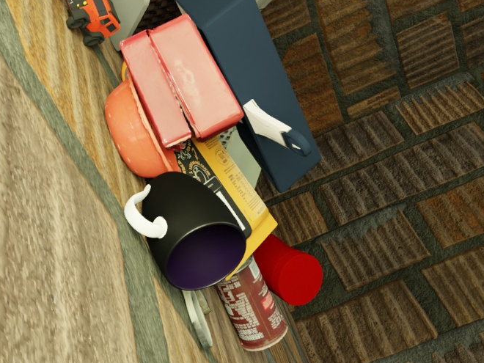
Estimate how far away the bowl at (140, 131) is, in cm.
72.6
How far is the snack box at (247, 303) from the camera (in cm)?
96.2
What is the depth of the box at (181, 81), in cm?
73.3
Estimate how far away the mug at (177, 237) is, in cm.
63.9
